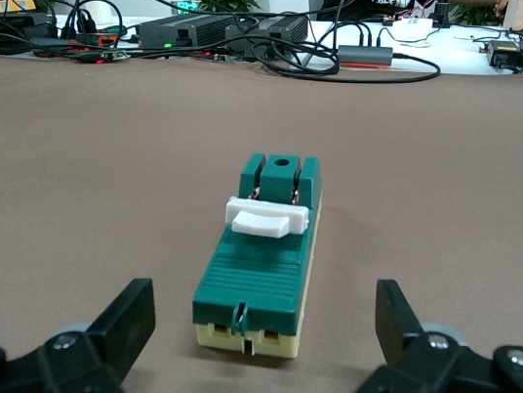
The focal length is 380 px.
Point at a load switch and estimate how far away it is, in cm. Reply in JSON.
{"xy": [260, 256], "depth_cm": 17.3}
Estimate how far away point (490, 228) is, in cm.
24.1
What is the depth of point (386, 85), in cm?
53.5
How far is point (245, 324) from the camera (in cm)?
14.7
